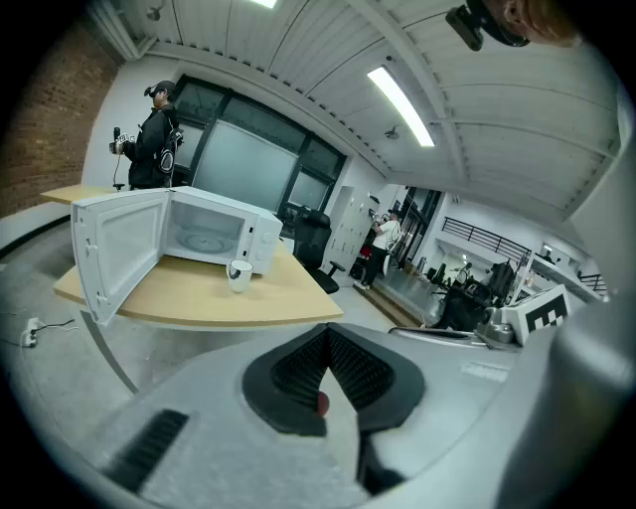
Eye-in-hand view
Prompt: From where this photo was taken, how far away is the microwave at (208, 234)? Reply in plain English.
Response: From where the picture was taken, the microwave at (208, 234) is about 2.2 ft away.

Prompt: From where this photo was taken, how far away is the cup at (238, 275)? Reply in plain English.
Response: From where the picture was taken, the cup at (238, 275) is about 1.5 ft away.

Prompt: From where this photo was taken, how far away is the spot at (407, 323)? Reply in plain English.
Response: From where the picture was taken, the spot at (407, 323) is about 7.1 ft away.

Prompt: From where this photo was taken, how far away is the spot at (242, 197)? Reply in plain English.
Response: From where the picture was taken, the spot at (242, 197) is about 8.1 ft away.

Prompt: From where this photo was taken, how far away is the spot at (318, 220)? Reply in plain English.
Response: From where the picture was taken, the spot at (318, 220) is about 5.7 ft away.

